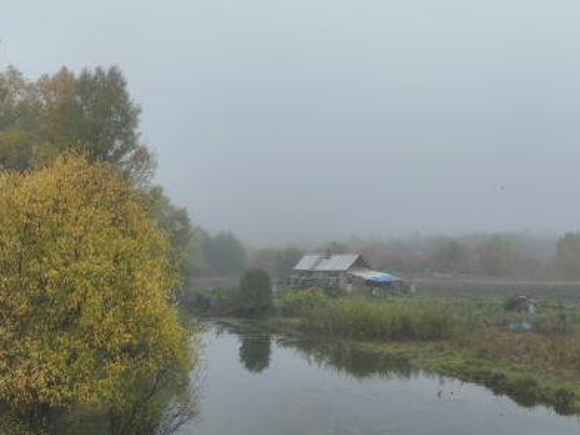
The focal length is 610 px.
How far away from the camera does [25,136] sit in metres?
39.8

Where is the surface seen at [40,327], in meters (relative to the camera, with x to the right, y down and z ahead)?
(-6.79, 3.05, 17.32)

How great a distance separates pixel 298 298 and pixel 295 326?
734cm

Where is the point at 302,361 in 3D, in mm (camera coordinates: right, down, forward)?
(975, 10577, 44089)

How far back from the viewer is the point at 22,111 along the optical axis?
46.6m

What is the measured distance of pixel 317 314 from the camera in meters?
56.5

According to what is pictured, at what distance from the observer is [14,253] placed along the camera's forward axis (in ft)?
57.7

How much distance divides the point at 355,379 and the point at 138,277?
876 inches

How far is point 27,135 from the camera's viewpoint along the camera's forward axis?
40168 mm

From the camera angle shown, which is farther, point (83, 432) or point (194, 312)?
point (194, 312)

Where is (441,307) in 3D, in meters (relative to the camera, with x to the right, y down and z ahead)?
(13.03, 7.69, 50.70)

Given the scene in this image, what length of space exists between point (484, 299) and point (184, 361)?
57.1 metres

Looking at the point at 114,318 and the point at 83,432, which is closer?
the point at 114,318

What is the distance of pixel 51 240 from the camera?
1785 centimetres

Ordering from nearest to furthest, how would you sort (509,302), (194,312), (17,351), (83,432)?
(17,351), (83,432), (509,302), (194,312)

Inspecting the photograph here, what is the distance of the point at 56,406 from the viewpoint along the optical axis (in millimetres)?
18553

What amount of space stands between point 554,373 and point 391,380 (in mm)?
9500

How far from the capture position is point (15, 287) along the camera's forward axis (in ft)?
56.8

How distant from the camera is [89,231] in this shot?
18284 mm

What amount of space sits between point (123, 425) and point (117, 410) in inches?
41.5

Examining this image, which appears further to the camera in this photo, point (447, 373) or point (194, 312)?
point (194, 312)

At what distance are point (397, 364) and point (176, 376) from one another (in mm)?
23361

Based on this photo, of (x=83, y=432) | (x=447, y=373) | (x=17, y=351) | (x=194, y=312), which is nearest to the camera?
(x=17, y=351)
